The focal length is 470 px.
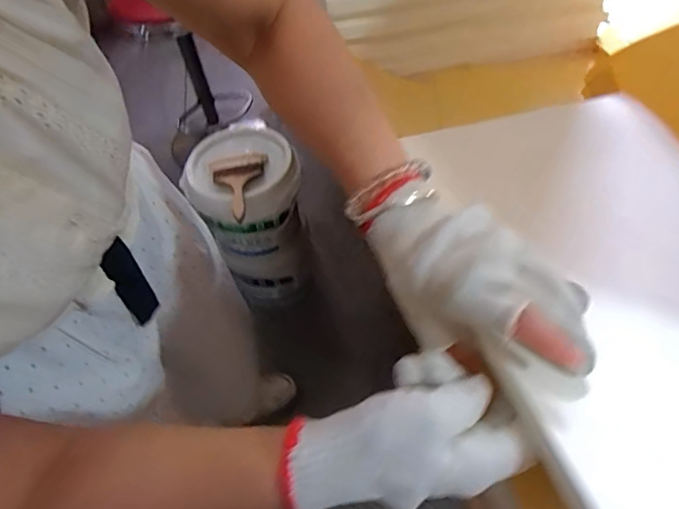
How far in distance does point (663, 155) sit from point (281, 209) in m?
0.782

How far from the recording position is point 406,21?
60.0 cm

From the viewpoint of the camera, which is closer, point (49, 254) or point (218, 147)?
point (49, 254)

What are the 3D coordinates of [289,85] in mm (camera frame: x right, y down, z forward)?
(-36, -124, 342)

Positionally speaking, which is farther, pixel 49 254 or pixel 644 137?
pixel 644 137

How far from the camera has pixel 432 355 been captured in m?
0.285

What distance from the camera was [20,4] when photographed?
22.2 cm

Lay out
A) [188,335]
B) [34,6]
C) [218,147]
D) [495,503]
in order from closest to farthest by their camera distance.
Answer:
[34,6], [495,503], [188,335], [218,147]

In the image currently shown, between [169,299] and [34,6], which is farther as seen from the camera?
[169,299]

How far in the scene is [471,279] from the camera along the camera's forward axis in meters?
0.279

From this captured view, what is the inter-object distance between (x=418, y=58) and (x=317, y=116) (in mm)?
353

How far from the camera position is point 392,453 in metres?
0.234

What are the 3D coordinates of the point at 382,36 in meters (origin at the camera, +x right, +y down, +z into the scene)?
(0.055, -0.282, 0.605)

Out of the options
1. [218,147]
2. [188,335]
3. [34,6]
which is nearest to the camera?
[34,6]

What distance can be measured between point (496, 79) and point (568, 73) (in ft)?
0.311

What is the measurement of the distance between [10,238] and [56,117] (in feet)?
0.232

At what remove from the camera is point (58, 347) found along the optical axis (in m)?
0.437

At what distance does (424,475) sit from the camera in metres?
0.233

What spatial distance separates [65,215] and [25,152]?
0.047 m

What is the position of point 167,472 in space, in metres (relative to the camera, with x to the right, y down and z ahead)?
(-0.100, 0.127, 0.271)

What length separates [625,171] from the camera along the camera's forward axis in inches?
16.34

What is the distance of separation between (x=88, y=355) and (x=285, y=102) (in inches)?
12.56

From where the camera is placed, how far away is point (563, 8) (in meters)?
0.613
